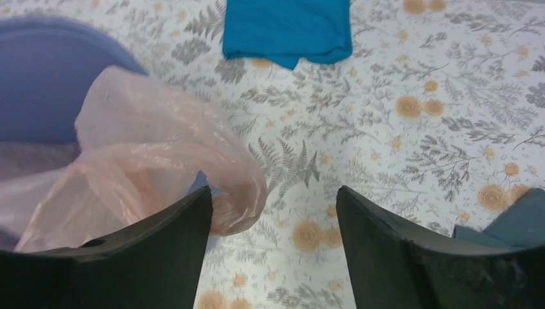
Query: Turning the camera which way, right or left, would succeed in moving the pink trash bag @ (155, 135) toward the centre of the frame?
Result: left
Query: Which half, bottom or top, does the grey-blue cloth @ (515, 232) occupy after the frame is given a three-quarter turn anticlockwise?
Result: bottom
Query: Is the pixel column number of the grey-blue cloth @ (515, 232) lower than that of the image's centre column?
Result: no
